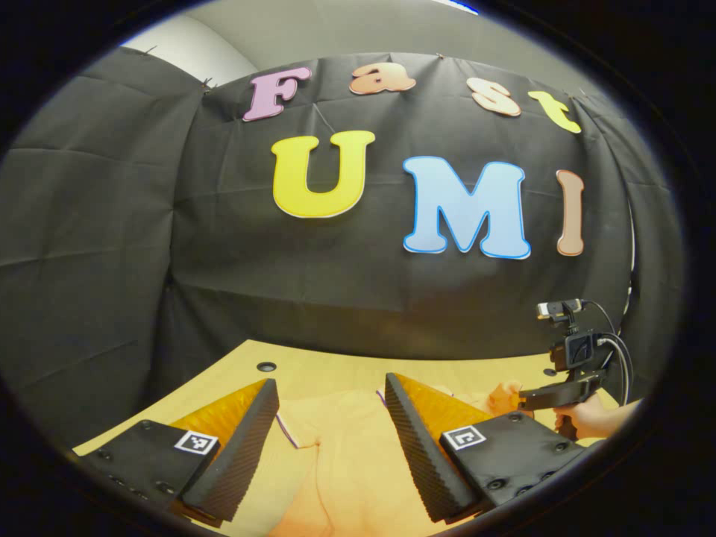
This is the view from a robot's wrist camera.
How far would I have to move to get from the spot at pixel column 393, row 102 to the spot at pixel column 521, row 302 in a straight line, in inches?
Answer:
~36.3 in
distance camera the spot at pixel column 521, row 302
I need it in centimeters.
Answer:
~64.9 cm
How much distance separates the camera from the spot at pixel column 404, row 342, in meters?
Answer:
~0.700 m
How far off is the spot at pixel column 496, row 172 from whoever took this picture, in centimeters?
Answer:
~62.6 cm
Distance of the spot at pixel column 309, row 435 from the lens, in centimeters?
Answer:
~34.7 cm
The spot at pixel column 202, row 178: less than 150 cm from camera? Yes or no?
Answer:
Yes
